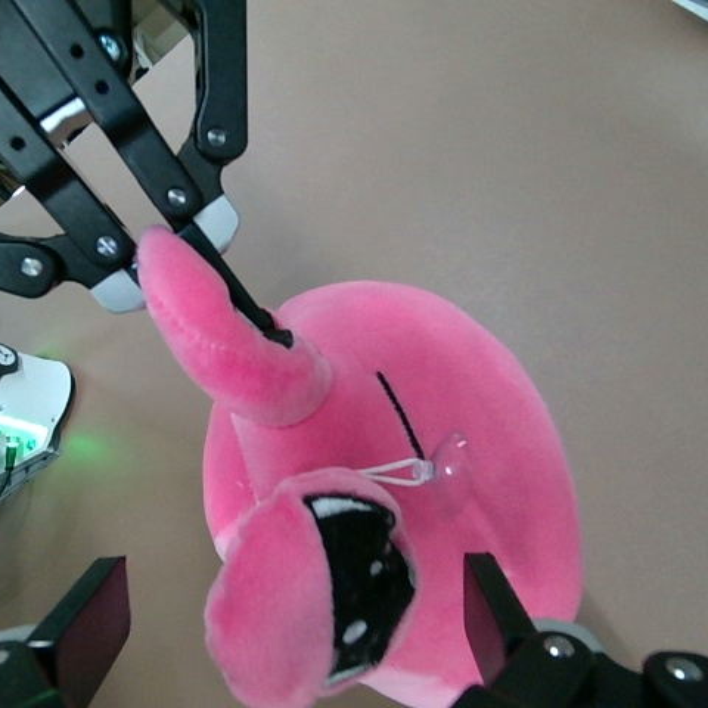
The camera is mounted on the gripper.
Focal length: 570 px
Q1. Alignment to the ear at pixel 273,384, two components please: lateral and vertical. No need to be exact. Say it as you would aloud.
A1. left zero inches, up two inches

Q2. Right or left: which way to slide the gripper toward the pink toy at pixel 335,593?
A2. right

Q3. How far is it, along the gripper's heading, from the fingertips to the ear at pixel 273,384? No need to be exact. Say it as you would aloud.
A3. one inch

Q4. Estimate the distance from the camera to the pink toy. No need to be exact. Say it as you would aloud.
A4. six inches

